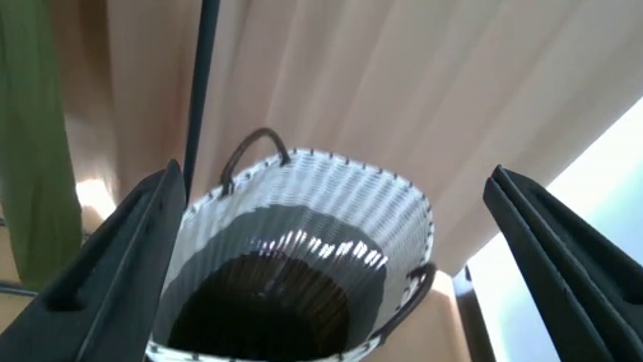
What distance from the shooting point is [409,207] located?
803 millimetres

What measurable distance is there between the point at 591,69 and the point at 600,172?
0.739ft

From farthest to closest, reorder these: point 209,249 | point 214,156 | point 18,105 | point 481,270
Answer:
point 481,270, point 214,156, point 209,249, point 18,105

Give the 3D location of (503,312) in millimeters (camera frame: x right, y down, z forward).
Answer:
(471, 343, 1059)

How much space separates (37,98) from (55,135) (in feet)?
0.17

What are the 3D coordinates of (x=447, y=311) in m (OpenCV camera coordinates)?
(0.359, 0.374, 1.166)

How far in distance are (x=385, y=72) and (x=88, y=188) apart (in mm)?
772

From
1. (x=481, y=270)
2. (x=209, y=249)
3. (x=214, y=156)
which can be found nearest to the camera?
(x=209, y=249)

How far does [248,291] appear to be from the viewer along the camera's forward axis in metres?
0.92

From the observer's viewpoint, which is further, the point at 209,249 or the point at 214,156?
the point at 214,156

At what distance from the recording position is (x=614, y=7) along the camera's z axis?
2.390 ft

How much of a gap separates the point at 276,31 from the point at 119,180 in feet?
1.68

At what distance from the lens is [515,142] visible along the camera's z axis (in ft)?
3.11

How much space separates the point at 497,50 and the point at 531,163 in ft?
1.13

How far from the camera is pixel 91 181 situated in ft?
3.26

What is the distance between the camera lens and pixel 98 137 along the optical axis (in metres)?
0.90

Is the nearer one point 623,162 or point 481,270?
point 623,162

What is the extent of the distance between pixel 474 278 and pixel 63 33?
117.1 cm

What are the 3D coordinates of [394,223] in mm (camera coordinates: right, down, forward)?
(145, 87, 830)

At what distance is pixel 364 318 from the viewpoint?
0.79 metres

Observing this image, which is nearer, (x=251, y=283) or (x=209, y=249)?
(x=209, y=249)

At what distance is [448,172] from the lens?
1006 mm

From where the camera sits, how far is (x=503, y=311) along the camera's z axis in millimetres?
1061
